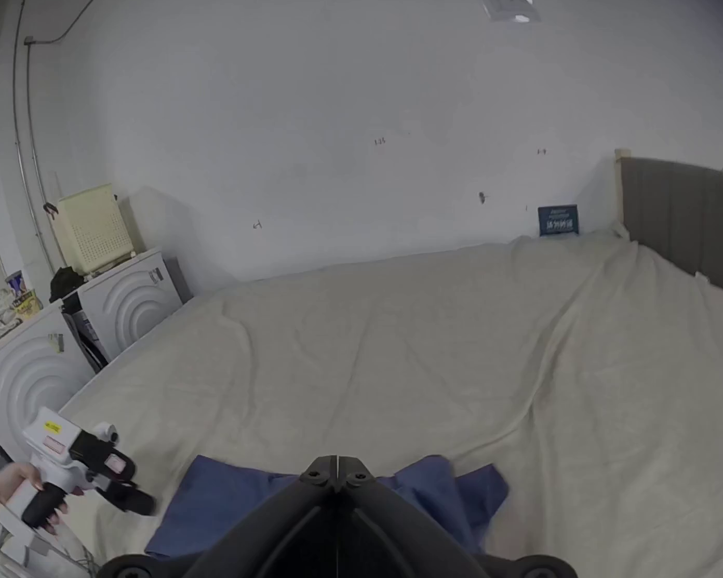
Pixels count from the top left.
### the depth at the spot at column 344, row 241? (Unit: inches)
49.4 inches

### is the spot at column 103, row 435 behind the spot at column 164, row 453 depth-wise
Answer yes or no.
no

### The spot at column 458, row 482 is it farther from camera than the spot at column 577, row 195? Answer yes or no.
no

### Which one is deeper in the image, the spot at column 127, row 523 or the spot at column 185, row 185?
the spot at column 185, row 185

